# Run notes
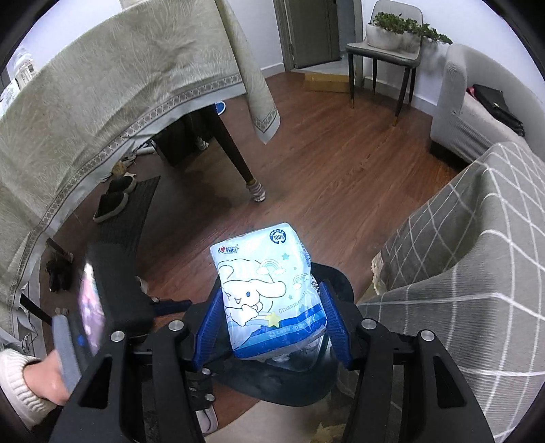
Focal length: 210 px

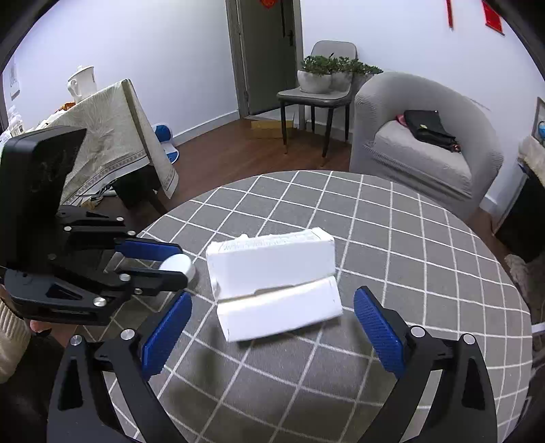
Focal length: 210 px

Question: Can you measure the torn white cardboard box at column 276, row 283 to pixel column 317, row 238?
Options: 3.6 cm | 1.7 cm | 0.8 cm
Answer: 3.6 cm

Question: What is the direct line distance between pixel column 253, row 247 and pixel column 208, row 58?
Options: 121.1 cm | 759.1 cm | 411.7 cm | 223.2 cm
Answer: 223.2 cm

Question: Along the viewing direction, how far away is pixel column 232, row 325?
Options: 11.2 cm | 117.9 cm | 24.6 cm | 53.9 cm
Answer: 11.2 cm

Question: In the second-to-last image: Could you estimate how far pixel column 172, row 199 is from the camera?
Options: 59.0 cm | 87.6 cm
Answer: 87.6 cm

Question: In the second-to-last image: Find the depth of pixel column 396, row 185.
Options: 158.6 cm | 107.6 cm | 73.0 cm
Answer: 73.0 cm

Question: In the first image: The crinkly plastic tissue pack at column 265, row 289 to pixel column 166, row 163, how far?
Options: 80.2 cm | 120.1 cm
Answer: 120.1 cm

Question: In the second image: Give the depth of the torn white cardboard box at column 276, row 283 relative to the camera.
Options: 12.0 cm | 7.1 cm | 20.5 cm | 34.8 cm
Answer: 12.0 cm

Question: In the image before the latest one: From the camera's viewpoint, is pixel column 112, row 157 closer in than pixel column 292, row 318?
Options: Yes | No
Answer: No

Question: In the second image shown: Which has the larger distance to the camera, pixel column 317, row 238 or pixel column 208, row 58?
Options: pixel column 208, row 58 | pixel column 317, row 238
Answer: pixel column 208, row 58

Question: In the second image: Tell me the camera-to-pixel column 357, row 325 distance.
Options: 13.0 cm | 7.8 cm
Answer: 13.0 cm

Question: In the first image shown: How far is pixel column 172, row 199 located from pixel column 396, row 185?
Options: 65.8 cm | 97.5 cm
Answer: 97.5 cm

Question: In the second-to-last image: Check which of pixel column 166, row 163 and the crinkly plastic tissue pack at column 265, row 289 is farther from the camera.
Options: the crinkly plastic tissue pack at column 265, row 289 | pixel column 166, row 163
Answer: pixel column 166, row 163

